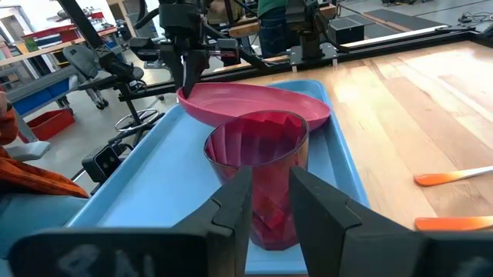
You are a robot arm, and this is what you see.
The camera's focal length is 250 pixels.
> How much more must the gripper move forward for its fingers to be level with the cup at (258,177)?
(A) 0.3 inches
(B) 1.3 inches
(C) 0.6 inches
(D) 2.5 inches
(D)
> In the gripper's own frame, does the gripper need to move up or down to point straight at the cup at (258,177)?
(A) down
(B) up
(A)
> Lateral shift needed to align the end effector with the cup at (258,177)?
0.1 inches to the left
